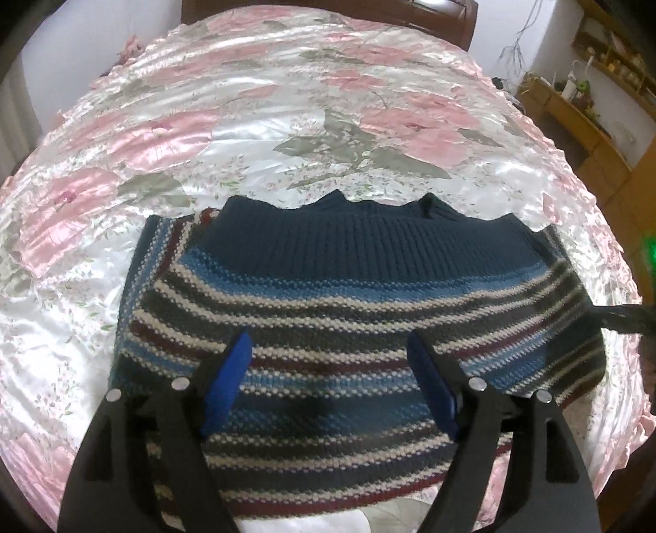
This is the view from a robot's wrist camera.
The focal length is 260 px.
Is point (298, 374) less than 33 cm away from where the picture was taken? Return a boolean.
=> true
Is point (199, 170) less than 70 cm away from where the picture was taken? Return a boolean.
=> true
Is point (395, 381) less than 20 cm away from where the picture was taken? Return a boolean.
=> true
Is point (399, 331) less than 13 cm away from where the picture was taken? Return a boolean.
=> false
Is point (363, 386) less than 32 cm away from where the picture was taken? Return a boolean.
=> true
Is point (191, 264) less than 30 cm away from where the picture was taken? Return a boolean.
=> true
